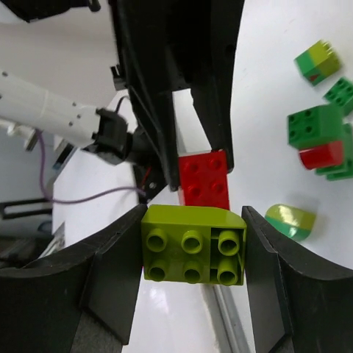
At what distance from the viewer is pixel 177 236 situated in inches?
5.04

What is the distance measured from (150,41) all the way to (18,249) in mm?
3042

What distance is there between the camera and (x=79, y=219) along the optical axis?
861 mm

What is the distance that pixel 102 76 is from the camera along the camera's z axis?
79.1 cm

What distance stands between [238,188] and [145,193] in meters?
0.241

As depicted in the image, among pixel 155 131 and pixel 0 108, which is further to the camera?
pixel 0 108

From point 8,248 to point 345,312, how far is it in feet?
10.328

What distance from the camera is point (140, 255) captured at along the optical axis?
92 mm

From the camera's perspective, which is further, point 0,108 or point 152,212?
point 0,108

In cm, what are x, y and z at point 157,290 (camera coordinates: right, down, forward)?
(-3.2, 20.2, 51.4)

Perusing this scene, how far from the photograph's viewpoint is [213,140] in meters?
0.197

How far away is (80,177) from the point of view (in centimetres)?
92.8

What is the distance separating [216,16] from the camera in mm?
157

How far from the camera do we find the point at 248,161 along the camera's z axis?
42.4 cm

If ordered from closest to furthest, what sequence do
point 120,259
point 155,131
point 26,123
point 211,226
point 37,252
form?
point 120,259
point 211,226
point 155,131
point 26,123
point 37,252

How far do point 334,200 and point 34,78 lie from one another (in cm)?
74.9

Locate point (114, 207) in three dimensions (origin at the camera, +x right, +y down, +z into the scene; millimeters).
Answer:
(-145, 73, 710)

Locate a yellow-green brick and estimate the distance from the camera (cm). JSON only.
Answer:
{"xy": [193, 254], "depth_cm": 12.9}
